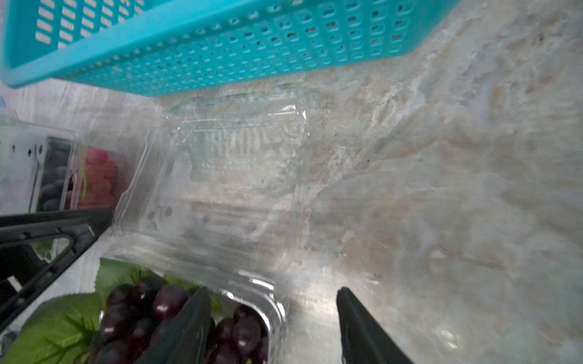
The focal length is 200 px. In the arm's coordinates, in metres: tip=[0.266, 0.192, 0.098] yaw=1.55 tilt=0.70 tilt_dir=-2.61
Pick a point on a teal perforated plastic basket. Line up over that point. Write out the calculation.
Teal perforated plastic basket: pixel (165, 37)
Going straight down, the gripper lands at: (325, 256)
Error right in the picture ≈ -0.059 m
Error up in the picture ≈ 0.124 m
Picture right, in the arm's axes = (cos(yaw), sin(yaw)) = (cos(1.55), sin(1.55)) = (0.021, 1.000)
Picture up, in the arm's axes = (-sin(yaw), cos(yaw)) = (-1.000, 0.021)
Move = error right × picture right + error up × picture up = -0.059 × (0.021, 1.000) + 0.124 × (-1.000, 0.021) = (-0.125, -0.056) m
Goal = tip + move = (0.266, 0.192) + (-0.125, -0.056) = (0.141, 0.136) m
Distance to move = √((-0.125)² + (-0.056)²) = 0.137 m
Lined up before the move (within 0.02 m)? 0.137 ≥ 0.02, so no
